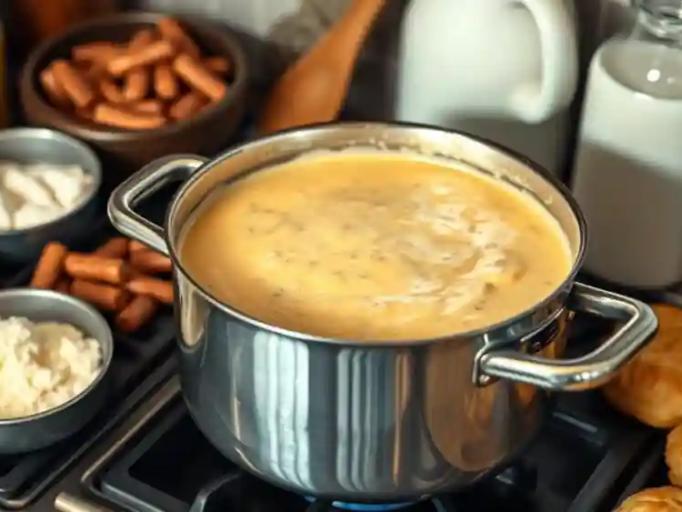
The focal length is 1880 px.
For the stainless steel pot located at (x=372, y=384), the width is 20.4 centimetres.
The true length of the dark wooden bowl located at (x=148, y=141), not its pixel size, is 15.7 centimetres.
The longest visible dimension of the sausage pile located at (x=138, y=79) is 13.3 centimetres.
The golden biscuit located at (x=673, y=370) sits 112.0 centimetres from the camera.
